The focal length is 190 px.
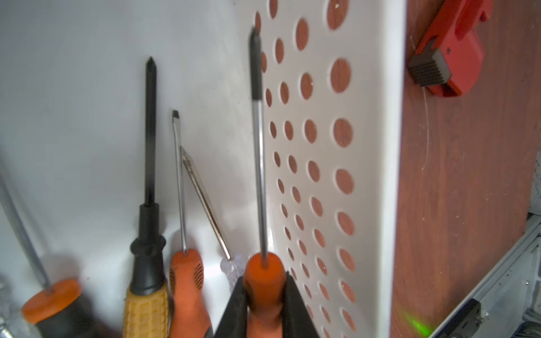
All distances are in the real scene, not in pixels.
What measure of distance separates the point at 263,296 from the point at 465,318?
407mm

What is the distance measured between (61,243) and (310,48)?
0.474ft

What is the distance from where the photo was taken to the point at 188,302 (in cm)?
11.3

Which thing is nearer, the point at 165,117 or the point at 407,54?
the point at 165,117

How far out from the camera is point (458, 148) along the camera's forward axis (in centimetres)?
21.6

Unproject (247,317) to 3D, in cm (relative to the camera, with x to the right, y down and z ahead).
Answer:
(-0.9, 6.2, 8.6)

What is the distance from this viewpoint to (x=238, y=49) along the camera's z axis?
10.8 cm

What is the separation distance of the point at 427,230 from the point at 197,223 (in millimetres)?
264

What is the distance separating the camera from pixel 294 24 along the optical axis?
66mm

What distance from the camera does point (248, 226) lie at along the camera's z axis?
5.32 inches

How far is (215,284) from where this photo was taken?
136 millimetres

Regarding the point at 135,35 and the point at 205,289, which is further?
the point at 205,289

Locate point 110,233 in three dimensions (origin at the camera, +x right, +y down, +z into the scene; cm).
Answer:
(-8.6, 3.1, 10.4)

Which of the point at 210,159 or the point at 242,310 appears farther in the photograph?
the point at 210,159

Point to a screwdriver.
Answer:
(259, 175)

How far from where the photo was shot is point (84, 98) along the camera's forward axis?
0.289 ft

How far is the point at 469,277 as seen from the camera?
306mm

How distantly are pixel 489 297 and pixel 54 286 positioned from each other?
566 mm
